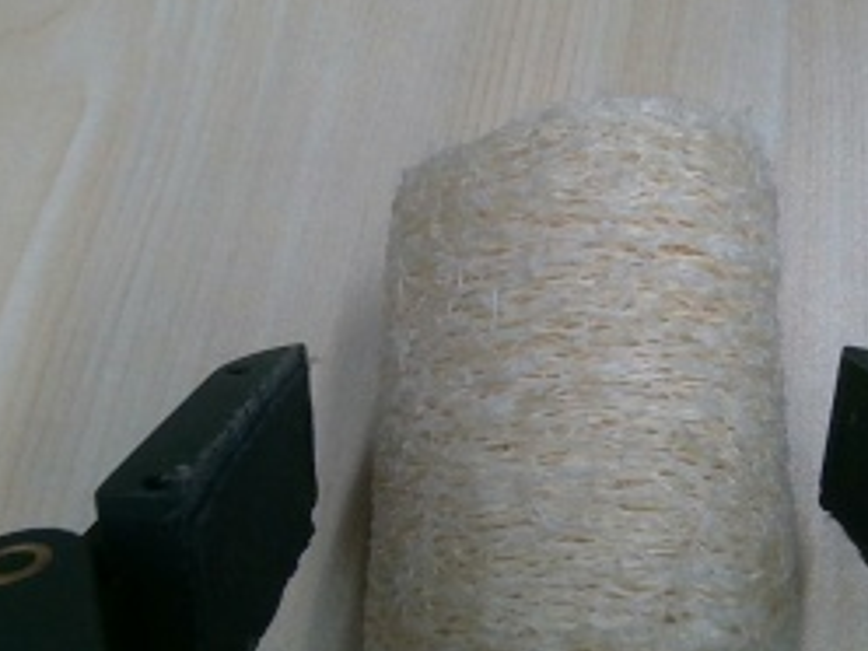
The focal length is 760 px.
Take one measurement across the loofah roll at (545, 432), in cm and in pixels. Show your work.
True size ≈ 4.2 cm
Edge pixels: (379, 432), (782, 432)
Size in the image = 782 - 379 = 403 px
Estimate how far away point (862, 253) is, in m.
0.12
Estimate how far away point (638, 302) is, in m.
0.07
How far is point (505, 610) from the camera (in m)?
0.07
